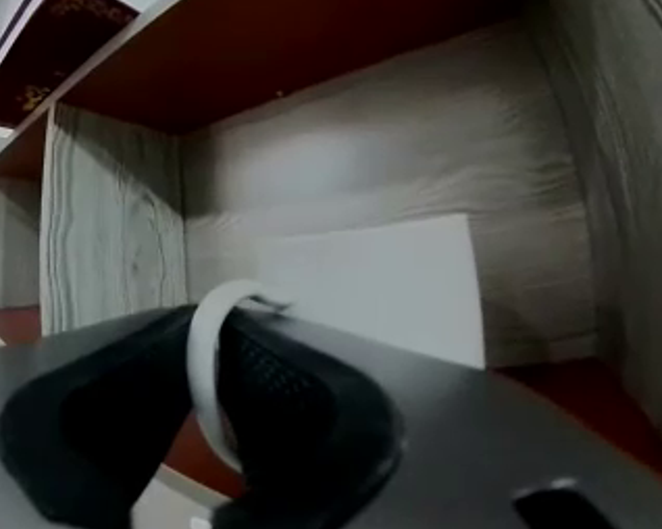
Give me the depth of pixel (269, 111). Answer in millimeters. 227 mm
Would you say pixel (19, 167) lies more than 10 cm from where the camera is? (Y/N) Y
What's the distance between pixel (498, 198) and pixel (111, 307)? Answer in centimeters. 26.4 cm
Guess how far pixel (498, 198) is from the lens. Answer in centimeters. 18.7 cm
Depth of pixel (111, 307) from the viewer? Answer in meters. 0.200 m
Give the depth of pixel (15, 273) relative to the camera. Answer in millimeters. 317 mm
